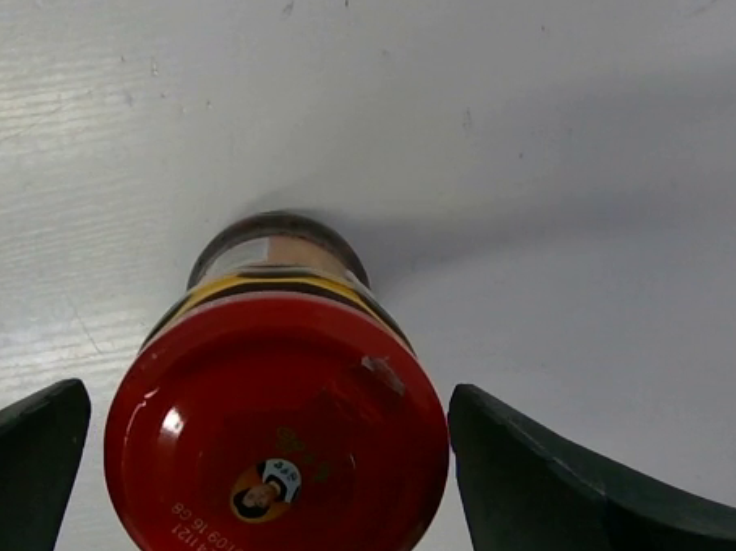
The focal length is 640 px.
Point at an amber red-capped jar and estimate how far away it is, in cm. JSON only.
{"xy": [278, 433], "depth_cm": 11.5}
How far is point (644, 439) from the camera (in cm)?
26.8
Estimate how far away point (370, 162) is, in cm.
23.5
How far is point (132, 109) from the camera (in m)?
0.23
